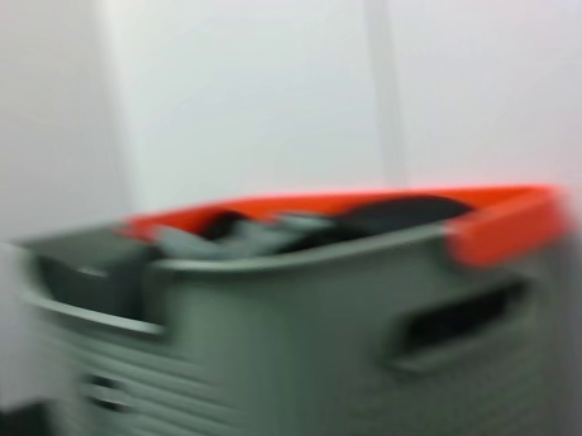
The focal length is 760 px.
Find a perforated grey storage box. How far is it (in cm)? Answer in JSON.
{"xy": [286, 435], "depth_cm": 35.8}
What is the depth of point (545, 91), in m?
0.447
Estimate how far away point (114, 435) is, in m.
0.480
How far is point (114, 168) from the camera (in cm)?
94.3
